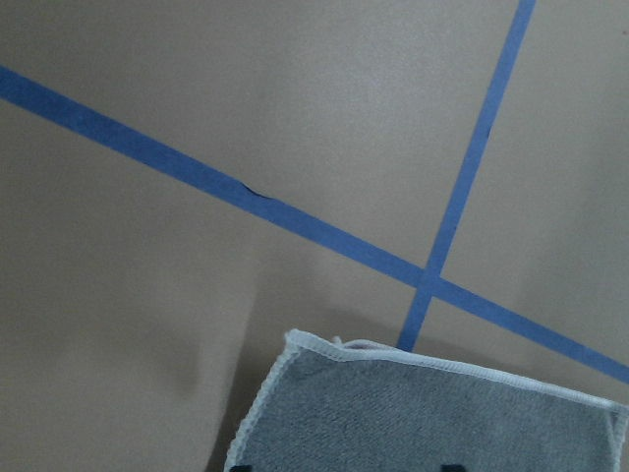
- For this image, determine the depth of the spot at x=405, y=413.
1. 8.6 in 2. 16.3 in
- 1.
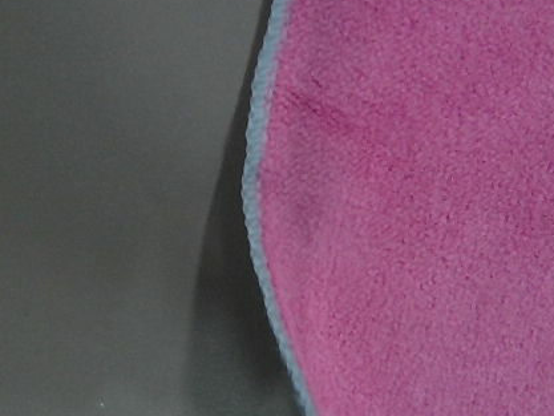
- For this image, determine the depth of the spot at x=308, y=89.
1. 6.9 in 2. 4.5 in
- 1.
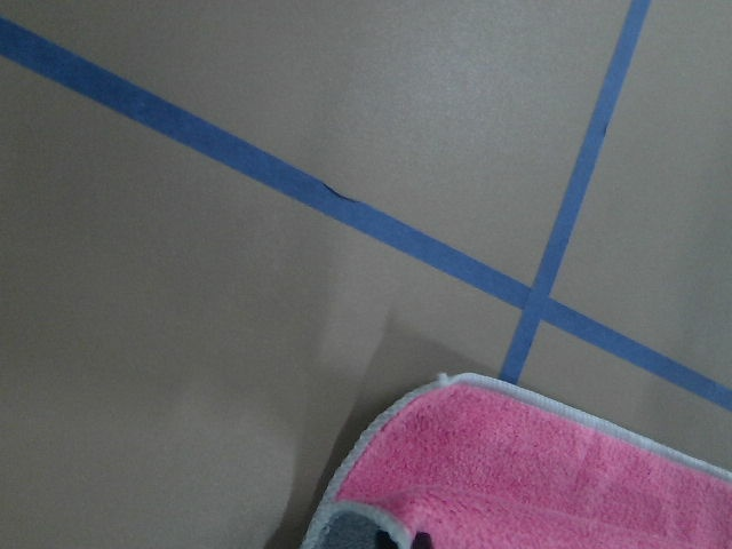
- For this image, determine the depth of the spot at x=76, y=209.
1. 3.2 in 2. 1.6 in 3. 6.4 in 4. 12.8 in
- 3.
